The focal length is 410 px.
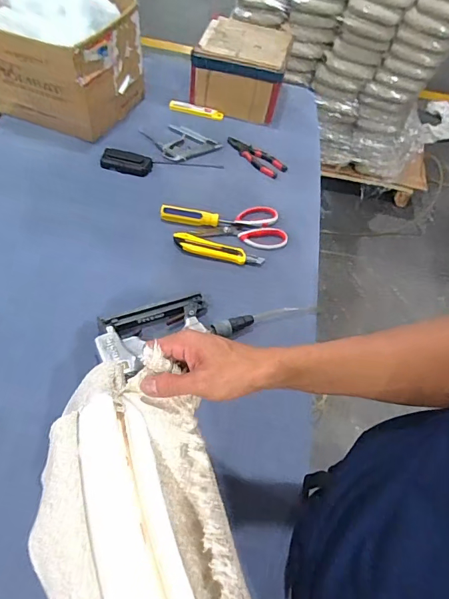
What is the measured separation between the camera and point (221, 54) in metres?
0.996

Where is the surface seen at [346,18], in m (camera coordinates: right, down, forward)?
(0.438, -1.023, 1.624)

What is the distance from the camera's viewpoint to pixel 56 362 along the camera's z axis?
23.74 inches

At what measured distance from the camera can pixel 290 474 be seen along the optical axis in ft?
1.833

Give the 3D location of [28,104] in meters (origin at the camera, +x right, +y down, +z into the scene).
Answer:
(-0.442, -0.435, 0.926)

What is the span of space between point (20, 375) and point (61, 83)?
610mm

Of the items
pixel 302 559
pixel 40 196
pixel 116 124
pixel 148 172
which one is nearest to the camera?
pixel 302 559

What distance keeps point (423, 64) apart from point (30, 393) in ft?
5.913

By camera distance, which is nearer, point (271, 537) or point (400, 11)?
point (271, 537)

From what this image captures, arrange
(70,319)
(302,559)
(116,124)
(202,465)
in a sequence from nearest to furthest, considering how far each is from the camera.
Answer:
1. (202,465)
2. (302,559)
3. (70,319)
4. (116,124)

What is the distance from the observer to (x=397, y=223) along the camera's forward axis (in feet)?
6.723

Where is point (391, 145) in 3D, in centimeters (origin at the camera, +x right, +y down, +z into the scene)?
(74.2, -68.5, 196.6)

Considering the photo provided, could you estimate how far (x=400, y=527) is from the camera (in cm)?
28.6

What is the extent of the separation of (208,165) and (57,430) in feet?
2.321

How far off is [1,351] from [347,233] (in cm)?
170.6

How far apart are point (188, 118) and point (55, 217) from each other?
1.460 ft

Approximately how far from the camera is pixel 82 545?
335mm

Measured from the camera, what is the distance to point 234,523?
0.516 metres

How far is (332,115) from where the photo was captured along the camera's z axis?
1.882 m

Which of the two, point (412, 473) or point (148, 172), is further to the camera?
point (148, 172)

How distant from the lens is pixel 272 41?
3.364 ft

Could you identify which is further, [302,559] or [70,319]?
[70,319]

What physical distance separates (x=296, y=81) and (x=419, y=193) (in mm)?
838
